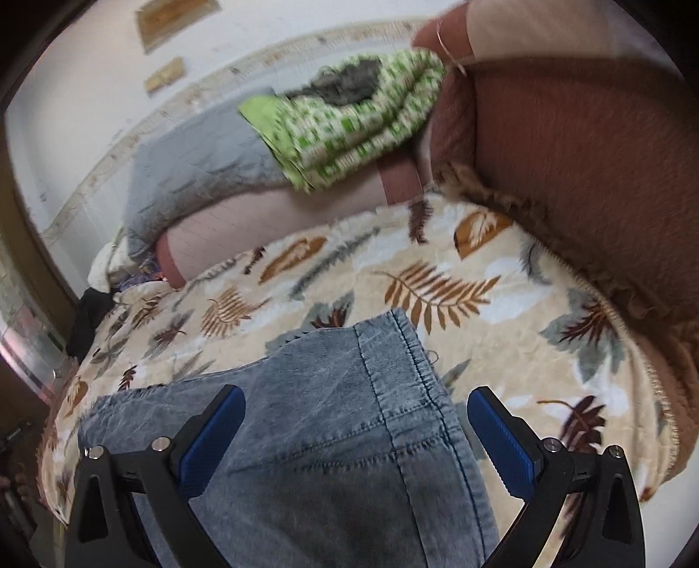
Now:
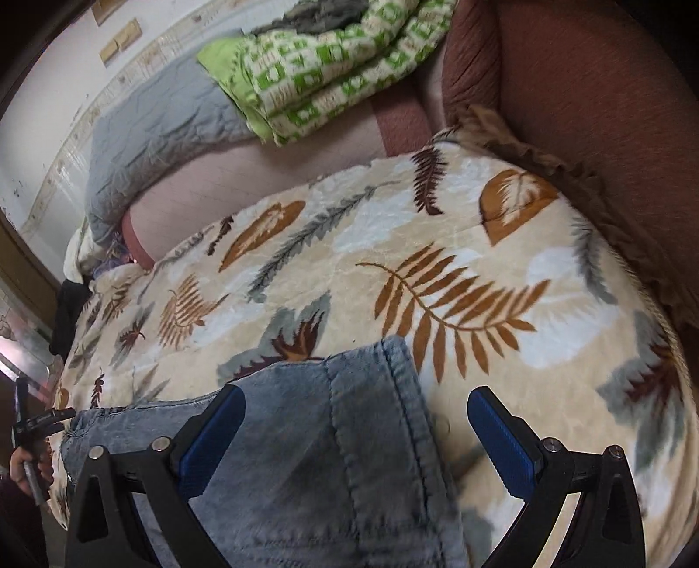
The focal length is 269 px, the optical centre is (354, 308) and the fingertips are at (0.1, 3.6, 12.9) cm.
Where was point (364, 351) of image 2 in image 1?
[380, 316]
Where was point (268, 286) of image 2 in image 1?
[305, 291]
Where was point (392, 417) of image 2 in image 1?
[400, 349]
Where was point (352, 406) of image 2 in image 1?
[374, 346]
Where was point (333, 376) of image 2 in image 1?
[360, 334]
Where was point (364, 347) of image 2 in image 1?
[380, 314]
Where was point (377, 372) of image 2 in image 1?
[389, 327]
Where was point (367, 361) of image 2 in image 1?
[382, 321]
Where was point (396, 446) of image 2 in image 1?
[405, 365]
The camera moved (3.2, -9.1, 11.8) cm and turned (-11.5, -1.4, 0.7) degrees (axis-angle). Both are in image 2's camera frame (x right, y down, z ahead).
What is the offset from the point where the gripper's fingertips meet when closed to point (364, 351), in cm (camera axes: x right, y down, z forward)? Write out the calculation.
Match in image 1: (380, 316)
Lens distortion: small
Without the rotation = (380, 316) rotated by (11.5, 1.4, -0.7) degrees = (387, 261)
Disparity in y = 261 - 351 = -90 px
Pixels from centre = 261 - 308 = -47 px
Depth = (focal length * move down - pixels from centre * move ahead) / disparity = (269 * (-9.1) - (-47) * 11.8) / (-90) = (-2447.9 - (-554.6)) / (-90) = -1893.3 / (-90) = 21.0 cm
Right of the camera = (x - centre x) * depth / focal length = (364 - 354) * 21.0 / 269 = 0.8 cm
Down from the camera = (y - centre y) * depth / focal length = (351 - 308) * 21.0 / 269 = 3.4 cm
From the fingertips = (right, down, depth) - fingertips = (0.8, 3.4, 21.0) - (0.1, 3.6, 12.9) = (0.7, -0.2, 8.1) cm
Is that point where the fingertips would close? no
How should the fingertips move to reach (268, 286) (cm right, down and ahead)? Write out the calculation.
Match in image 1: (305, 291)
Lens distortion: small
Without the rotation = (305, 291) rotated by (11.5, 1.4, -0.7) degrees = (310, 236)
Disparity in y = 236 - 286 = -50 px
Pixels from centre = 236 - 308 = -72 px
Depth = (focal length * move down - pixels from centre * move ahead) / disparity = (269 * (-9.1) - (-72) * 11.8) / (-50) = (-2447.9 - (-849.6)) / (-50) = -1598.3 / (-50) = 32.0 cm
Right of the camera ~ -10.6 cm
Down from the camera ~ -2.7 cm
From the fingertips = (right, down, depth) - fingertips = (-10.6, -2.7, 32.0) - (0.1, 3.6, 12.9) = (-10.7, -6.3, 19.1) cm
Is that point where the fingertips would close? no
